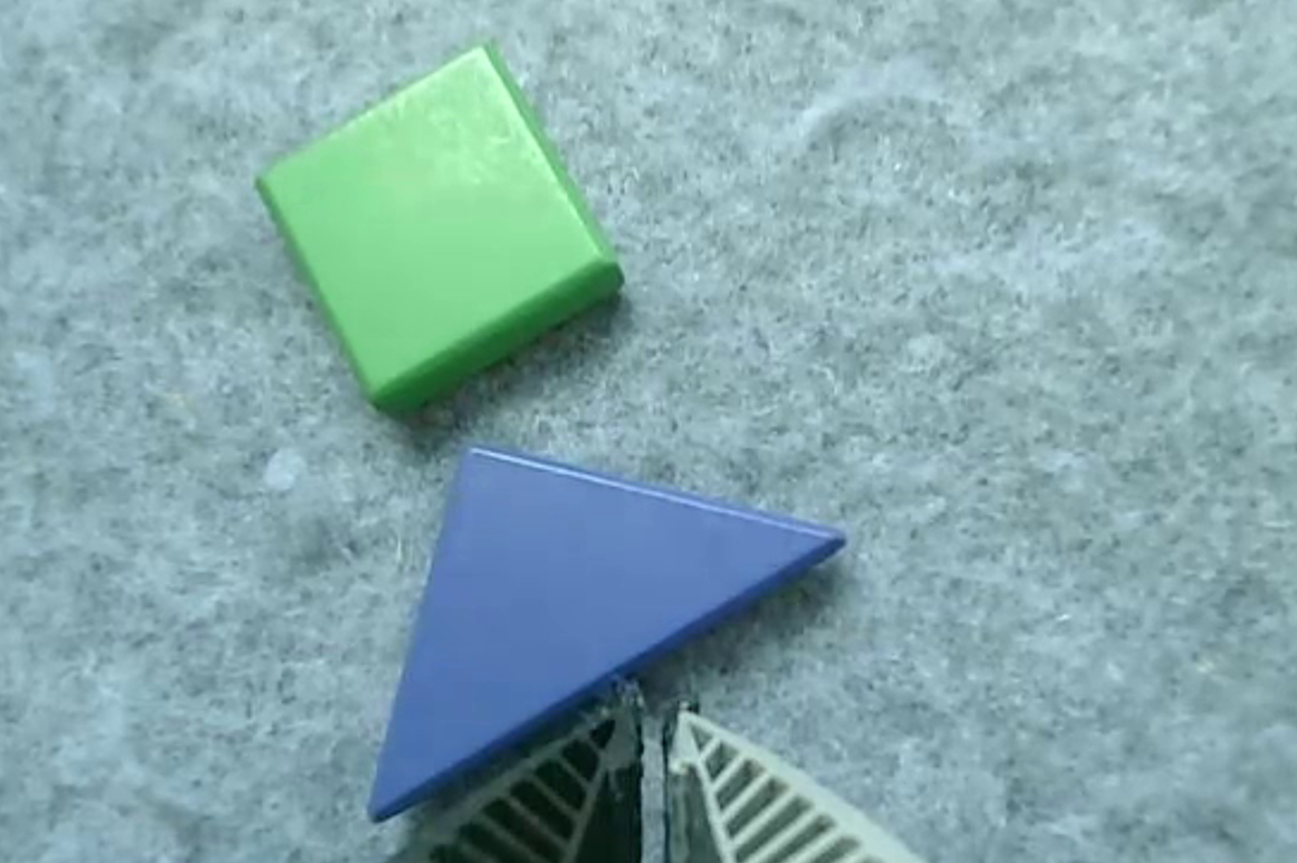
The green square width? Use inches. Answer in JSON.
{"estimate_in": 1.4}
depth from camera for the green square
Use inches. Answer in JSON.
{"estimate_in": 5.3}
